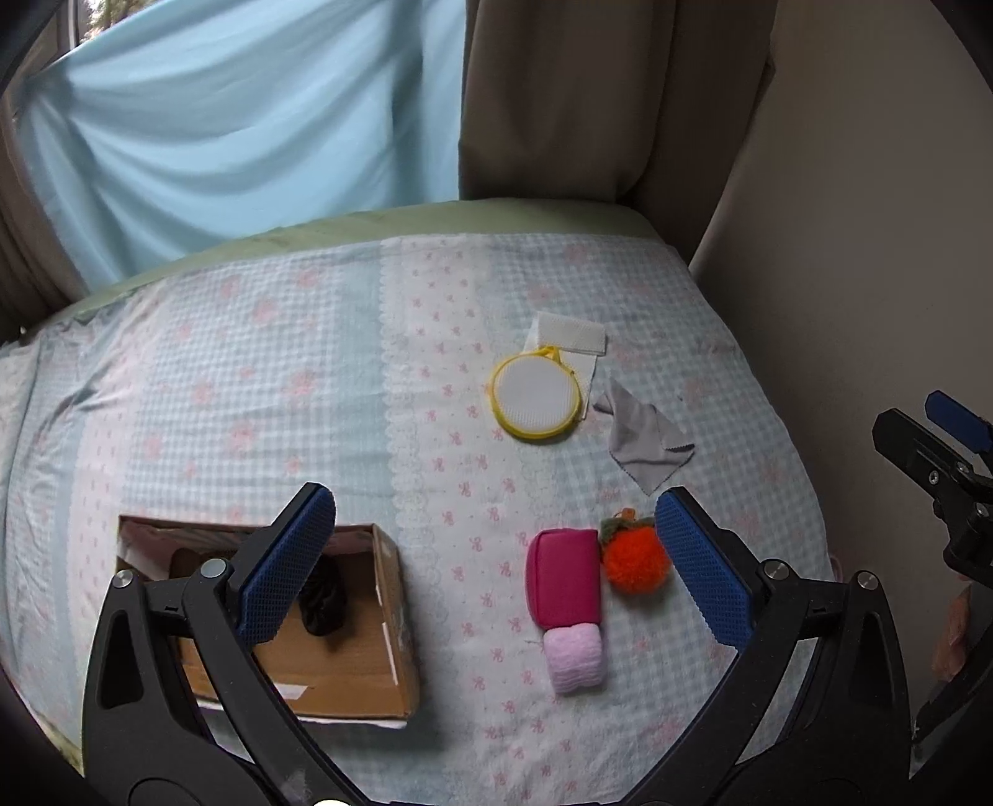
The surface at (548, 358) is 0.018 metres above the bed.
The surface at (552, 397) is 0.015 metres above the bed.
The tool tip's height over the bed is 0.274 metres.
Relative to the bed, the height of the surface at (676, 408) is 0.000 metres.
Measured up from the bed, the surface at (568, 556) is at 0.039 metres.
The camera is 0.404 metres above the bed.
